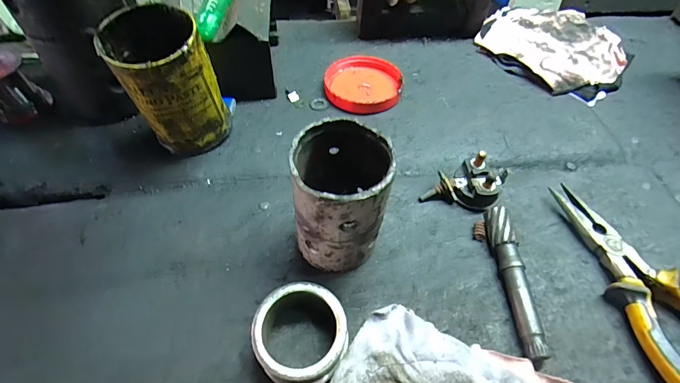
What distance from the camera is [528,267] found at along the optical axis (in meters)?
0.300

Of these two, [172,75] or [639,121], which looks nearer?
[172,75]

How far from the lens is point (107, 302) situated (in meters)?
0.284

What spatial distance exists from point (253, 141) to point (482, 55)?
32.7cm

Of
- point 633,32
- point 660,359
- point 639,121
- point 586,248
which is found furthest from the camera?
point 633,32

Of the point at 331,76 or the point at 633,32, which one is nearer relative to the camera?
the point at 331,76

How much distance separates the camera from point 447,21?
48.7cm

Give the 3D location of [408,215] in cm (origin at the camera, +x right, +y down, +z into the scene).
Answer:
(6.2, 2.1, 33.0)

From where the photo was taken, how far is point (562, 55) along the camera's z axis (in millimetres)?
454

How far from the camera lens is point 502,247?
29.4cm

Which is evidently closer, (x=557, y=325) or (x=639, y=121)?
(x=557, y=325)

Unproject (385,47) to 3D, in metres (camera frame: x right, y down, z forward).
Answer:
(0.061, -0.193, 0.490)

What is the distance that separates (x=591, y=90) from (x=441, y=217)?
0.278 metres

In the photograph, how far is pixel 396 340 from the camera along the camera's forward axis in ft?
0.849

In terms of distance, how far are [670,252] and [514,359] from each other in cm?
17.9

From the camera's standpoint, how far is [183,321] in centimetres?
27.3

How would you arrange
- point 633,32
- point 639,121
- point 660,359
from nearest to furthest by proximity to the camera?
point 660,359, point 639,121, point 633,32

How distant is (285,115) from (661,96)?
0.457 metres

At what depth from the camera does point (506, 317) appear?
0.275 meters

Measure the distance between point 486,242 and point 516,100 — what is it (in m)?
0.211

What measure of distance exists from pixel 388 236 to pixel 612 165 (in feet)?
0.825

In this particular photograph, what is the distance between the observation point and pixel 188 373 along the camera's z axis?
0.827 feet

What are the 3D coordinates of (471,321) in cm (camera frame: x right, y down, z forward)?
(9.9, 9.8, 27.5)
